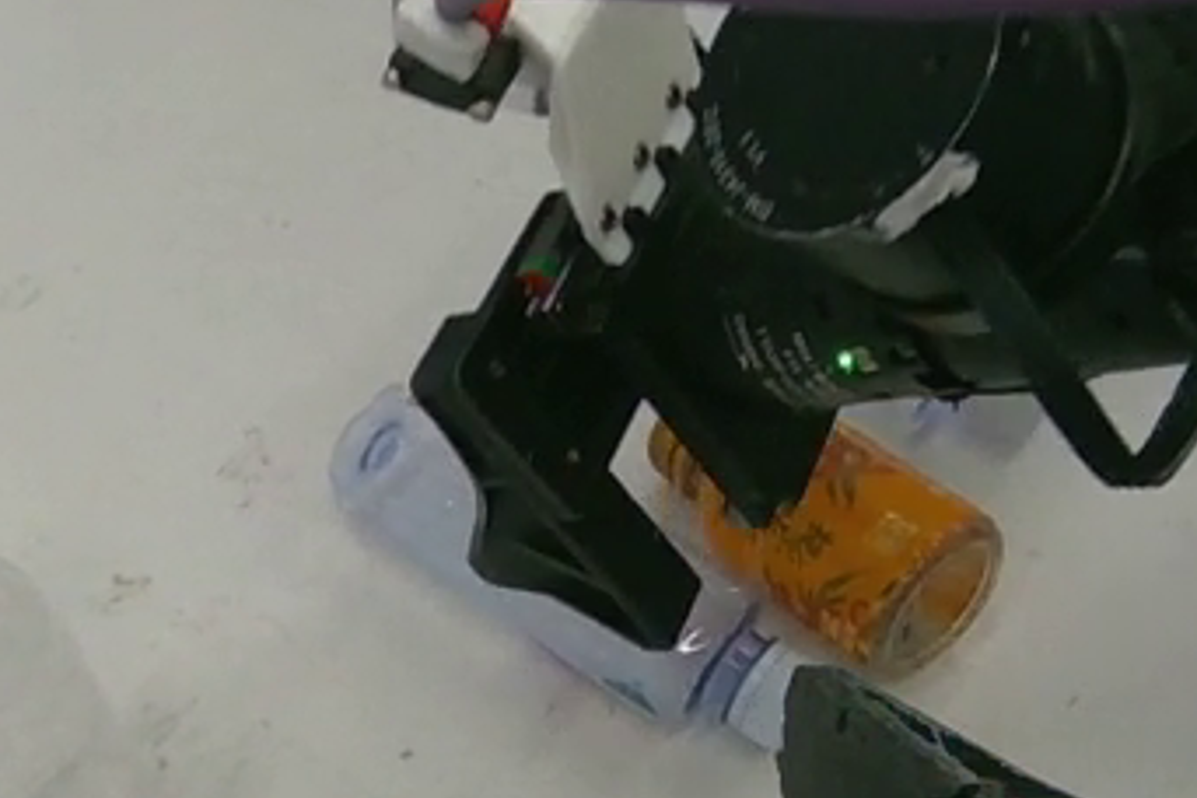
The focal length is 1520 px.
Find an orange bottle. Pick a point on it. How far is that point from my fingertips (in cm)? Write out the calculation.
Where the fingertips would meet: at (327, 692), depth ≈ 14.9 cm
Orange bottle: at (876, 554), depth ≈ 47.1 cm
Forward = object depth - fingertip depth = 47.1 - 14.9 = 32.2 cm
Right of the fingertips ≈ 16.0 cm
Down from the fingertips ≈ -0.6 cm
Total distance = sqrt(forward^2 + right^2 + down^2) = sqrt(32.2^2 + 16.0^2 + (-0.6)^2) = 36.0 cm
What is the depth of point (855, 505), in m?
0.480
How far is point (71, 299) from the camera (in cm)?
64.9
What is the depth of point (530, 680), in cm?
53.4
